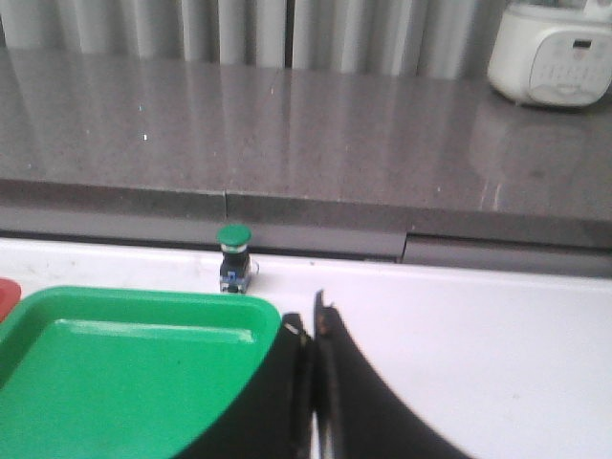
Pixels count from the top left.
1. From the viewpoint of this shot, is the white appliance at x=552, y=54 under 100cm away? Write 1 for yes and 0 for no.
1
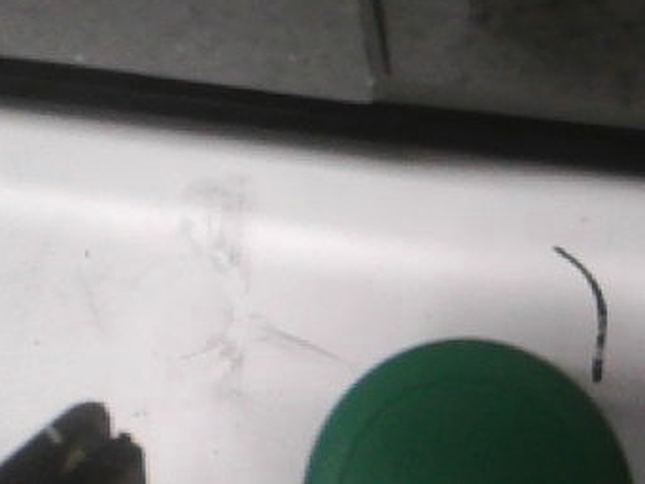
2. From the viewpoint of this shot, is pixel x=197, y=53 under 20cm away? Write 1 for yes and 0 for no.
1
